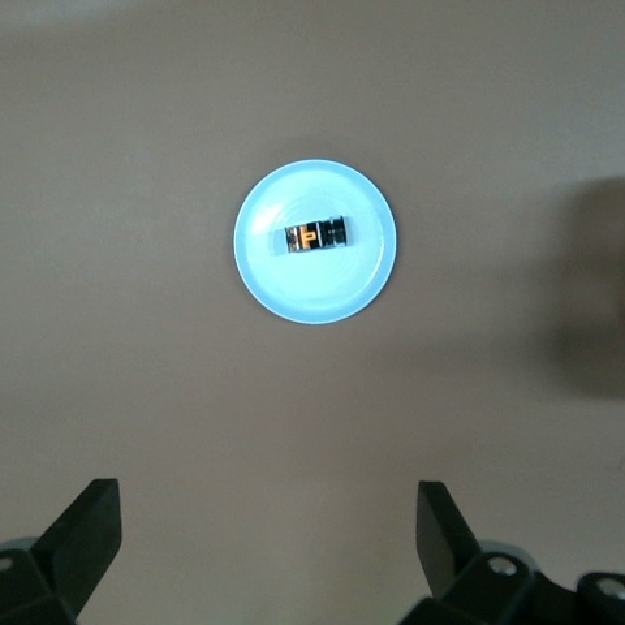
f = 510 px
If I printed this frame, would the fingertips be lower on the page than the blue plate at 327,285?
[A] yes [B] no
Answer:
[A] yes
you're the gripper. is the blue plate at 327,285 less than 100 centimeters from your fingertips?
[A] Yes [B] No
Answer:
[A] Yes
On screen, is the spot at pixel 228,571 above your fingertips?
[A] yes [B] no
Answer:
[B] no
